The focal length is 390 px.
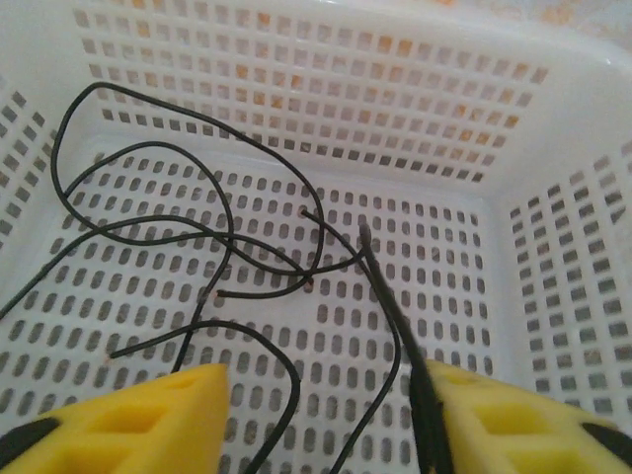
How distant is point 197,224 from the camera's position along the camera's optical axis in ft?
0.736

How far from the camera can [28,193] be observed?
211 millimetres

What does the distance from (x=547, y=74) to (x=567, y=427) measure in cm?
19.9

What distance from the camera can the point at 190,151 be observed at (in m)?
0.248

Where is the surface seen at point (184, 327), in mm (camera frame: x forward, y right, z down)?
(200, -65, 46)

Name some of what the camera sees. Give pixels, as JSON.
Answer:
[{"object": "black wires", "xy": [228, 238]}]

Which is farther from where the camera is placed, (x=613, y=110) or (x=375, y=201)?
(x=375, y=201)

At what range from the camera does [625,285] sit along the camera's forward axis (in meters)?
0.171

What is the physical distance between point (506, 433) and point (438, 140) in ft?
0.652

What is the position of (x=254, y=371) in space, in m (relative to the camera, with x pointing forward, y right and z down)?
(0.196, -0.029, 0.068)

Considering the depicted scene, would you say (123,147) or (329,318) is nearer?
(329,318)

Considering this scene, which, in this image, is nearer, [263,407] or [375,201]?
[263,407]

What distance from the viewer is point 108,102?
0.770ft

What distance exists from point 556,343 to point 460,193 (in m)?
0.110

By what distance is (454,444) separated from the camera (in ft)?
0.209

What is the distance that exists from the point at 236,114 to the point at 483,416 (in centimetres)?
21.4

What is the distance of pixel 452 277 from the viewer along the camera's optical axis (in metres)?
0.236

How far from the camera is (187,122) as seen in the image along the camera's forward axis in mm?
244
